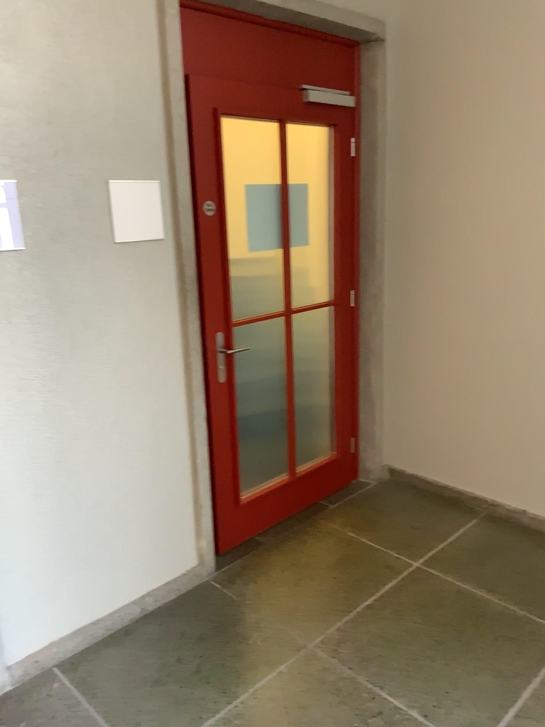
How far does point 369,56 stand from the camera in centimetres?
303

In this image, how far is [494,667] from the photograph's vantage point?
2.12 m

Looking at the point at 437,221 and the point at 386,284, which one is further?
the point at 386,284

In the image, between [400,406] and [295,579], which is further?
[400,406]

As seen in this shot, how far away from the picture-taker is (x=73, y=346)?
2.13 meters

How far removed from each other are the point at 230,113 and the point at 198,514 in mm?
1723

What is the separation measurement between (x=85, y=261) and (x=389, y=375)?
1.96 meters

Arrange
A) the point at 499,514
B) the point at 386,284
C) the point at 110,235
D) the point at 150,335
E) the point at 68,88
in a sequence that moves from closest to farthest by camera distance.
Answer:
the point at 68,88 → the point at 110,235 → the point at 150,335 → the point at 499,514 → the point at 386,284

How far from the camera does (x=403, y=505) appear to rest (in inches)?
129

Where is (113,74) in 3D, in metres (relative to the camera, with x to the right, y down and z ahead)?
(-0.54, -0.97, 2.08)

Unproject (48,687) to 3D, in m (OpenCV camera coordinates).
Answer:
(-0.78, 1.15, 2.10)

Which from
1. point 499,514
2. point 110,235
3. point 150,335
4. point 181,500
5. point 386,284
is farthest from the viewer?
point 386,284

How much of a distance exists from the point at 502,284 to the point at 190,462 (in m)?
1.70

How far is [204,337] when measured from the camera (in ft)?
8.56

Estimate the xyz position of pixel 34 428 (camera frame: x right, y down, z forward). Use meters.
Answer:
(-0.81, 0.25, 2.07)

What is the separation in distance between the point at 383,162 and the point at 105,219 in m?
1.68

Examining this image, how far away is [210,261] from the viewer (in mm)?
2578

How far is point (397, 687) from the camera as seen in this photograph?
2045mm

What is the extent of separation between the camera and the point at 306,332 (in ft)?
10.6

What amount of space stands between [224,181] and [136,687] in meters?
1.98

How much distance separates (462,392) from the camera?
3182 millimetres

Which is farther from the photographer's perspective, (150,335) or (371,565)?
(371,565)

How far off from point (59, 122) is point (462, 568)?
241cm
